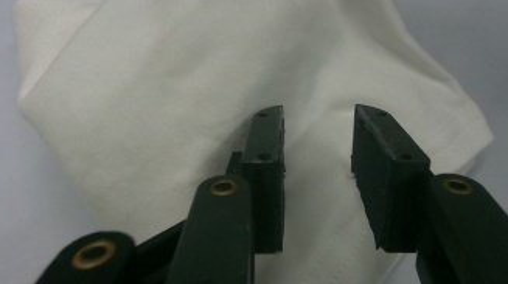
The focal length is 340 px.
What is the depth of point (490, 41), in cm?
20.5
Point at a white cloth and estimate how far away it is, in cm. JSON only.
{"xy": [252, 24], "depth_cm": 10.9}
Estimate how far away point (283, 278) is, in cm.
9.9
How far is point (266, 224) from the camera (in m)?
0.075
